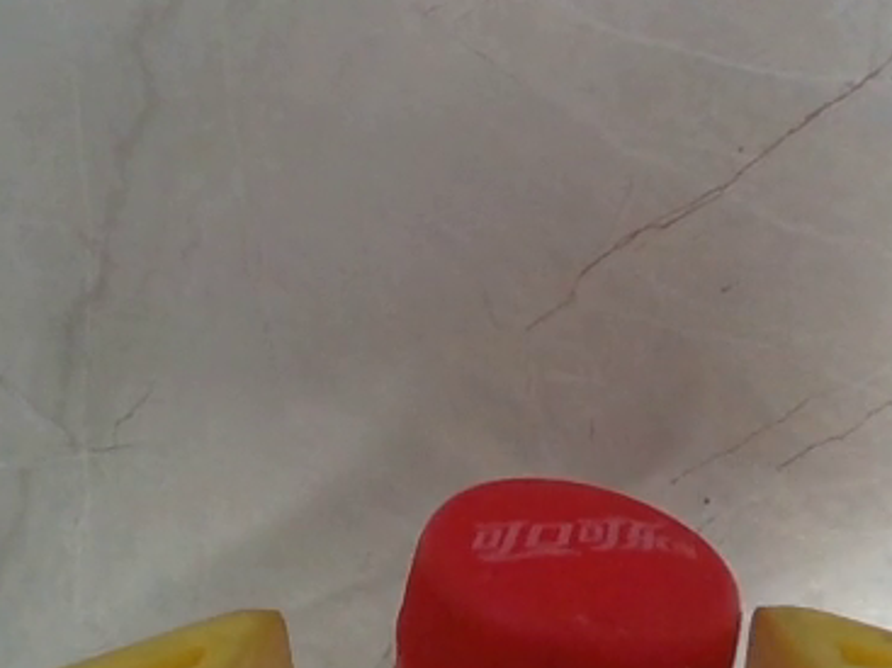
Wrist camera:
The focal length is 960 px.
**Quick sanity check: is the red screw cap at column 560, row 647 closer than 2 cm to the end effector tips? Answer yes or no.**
Yes

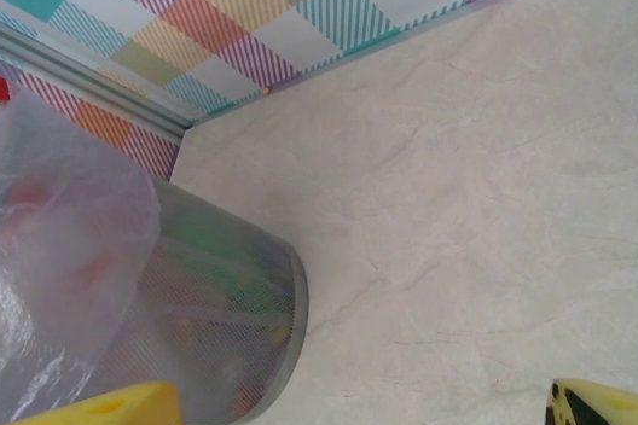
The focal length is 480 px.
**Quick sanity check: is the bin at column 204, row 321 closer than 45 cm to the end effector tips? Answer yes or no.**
Yes

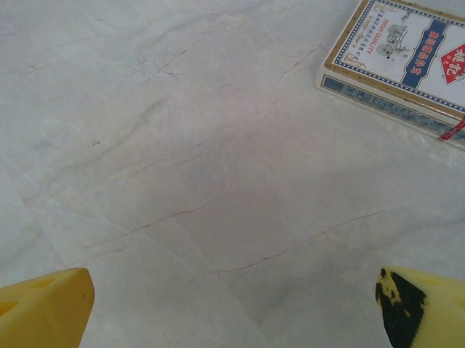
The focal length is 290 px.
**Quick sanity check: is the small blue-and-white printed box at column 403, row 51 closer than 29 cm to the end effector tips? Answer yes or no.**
Yes

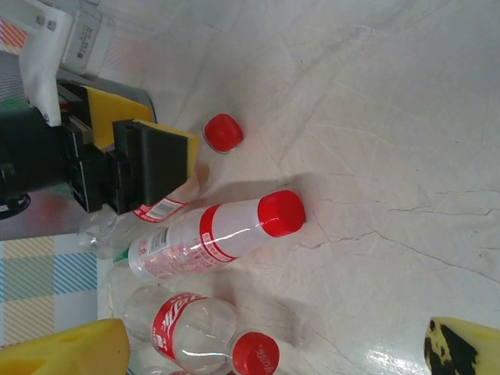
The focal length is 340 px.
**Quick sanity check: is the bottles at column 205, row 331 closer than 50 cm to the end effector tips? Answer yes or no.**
Yes

